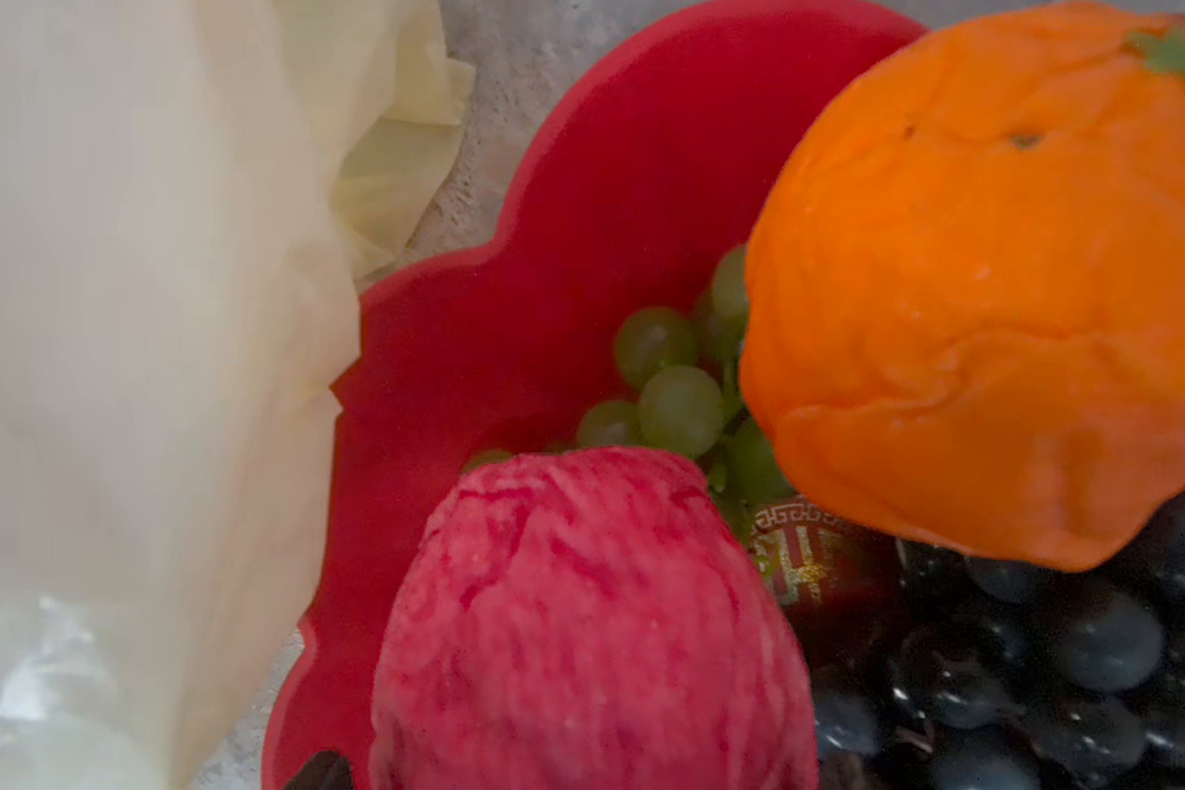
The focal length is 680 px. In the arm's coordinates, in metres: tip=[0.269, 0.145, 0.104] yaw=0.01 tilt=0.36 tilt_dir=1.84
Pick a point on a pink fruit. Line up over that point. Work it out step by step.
Pink fruit: at (597, 695)
Where the gripper would land: (578, 774)
Gap right in the picture ≈ 0.002 m
Gap up in the picture ≈ 0.015 m
Picture right, in the arm's axes = (cos(yaw), sin(yaw)) = (cos(0.01), sin(0.01)) = (1.000, 0.010)
Picture up, in the arm's axes = (-sin(yaw), cos(yaw)) = (-0.010, 1.000)
Move = gap right × picture right + gap up × picture up = 0.002 × (1.000, 0.010) + 0.015 × (-0.010, 1.000) = (0.002, 0.015) m
Target = tip + move = (0.269, 0.145) + (0.002, 0.015) = (0.271, 0.160) m
Length of the move = √(0.002² + 0.015²) = 0.015 m
Lined up already (within 0.02 m)? 0.015 < 0.02, so yes
